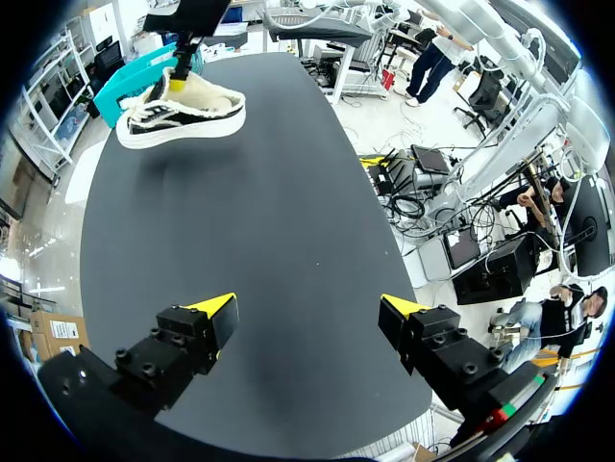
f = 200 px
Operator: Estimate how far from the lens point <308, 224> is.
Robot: Depth: 33.2 cm.
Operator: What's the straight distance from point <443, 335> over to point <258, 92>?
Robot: They're about 59.0 cm apart.
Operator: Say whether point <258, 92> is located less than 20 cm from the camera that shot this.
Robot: No
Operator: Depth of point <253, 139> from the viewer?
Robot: About 38.4 cm.
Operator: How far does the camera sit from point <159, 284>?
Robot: I'd estimate 26.2 cm.
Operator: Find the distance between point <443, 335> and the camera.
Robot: Roughly 6.1 cm.
